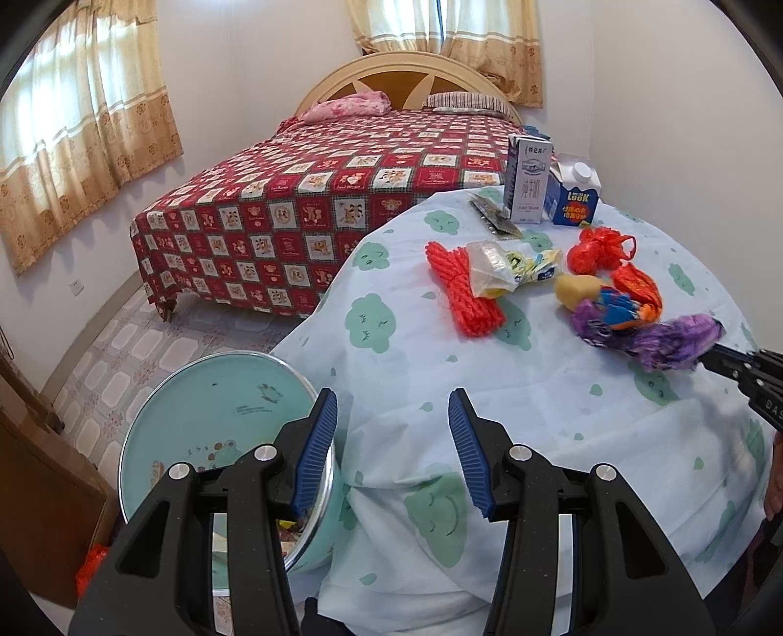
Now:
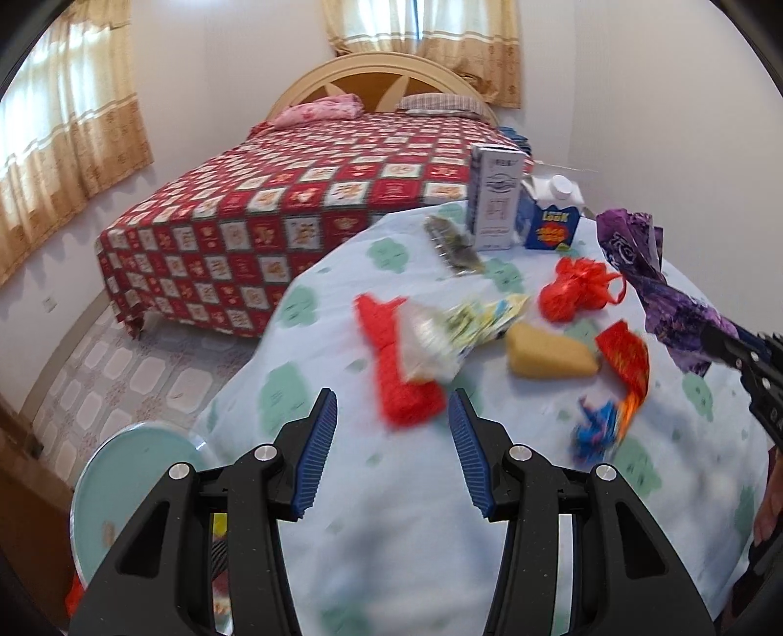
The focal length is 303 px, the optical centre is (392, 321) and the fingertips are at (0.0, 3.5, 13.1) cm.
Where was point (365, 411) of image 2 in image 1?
[441, 326]
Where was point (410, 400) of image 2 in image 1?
[480, 312]
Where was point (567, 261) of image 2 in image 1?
[589, 230]
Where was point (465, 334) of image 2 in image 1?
[517, 267]
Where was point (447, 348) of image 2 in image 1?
[509, 267]
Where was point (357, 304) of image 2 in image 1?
[427, 250]
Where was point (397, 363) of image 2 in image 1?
[466, 287]
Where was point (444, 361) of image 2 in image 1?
[507, 275]
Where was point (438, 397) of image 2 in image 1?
[499, 313]
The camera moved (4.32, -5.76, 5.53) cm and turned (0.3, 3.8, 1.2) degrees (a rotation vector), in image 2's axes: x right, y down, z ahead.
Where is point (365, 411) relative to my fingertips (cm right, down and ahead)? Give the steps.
Match in image 1: (441, 326)
Lens distortion: small
Without the rotation = (441, 326) rotated by (-0.3, -3.8, -1.2) degrees = (421, 327)
Parallax in y = 327 − 411 = -84 px
Pixels from centre = 327 − 321 = 6 px
Depth = (focal length × move down − pixels from centre × move ahead) / parallax = (303 × (-5.76) − 6 × 5.53) / (-84) = (-1745.28 − 33.18) / (-84) = -1778.46 / (-84) = 21.2 cm
Right of the camera ≈ -1.9 cm
Down from the camera ≈ 6.5 cm
From the fingertips = (right, down, depth) − fingertips = (-1.9, 6.5, 21.2) − (0.0, 3.5, 13.1) = (-1.9, 3.0, 8.1) cm
If I closed now, would that point be between the fingertips? no
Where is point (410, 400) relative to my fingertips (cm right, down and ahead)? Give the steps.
Match in image 1: (480, 312)
Lens distortion: small
Without the rotation = (480, 312) rotated by (-0.3, -3.8, -1.2) degrees = (458, 312)
Parallax in y = 312 − 400 = -88 px
Pixels from centre = 312 − 321 = -9 px
Depth = (focal length × move down − pixels from centre × move ahead) / parallax = (303 × (-5.76) − (-9) × 5.53) / (-88) = (-1745.28 − (-49.77)) / (-88) = -1695.51 / (-88) = 19.3 cm
Right of the camera ≈ 1.2 cm
Down from the camera ≈ 5.2 cm
From the fingertips = (right, down, depth) − fingertips = (1.2, 5.2, 19.3) − (0.0, 3.5, 13.1) = (1.2, 1.7, 6.2) cm
If I closed now, would that point be between the fingertips? no
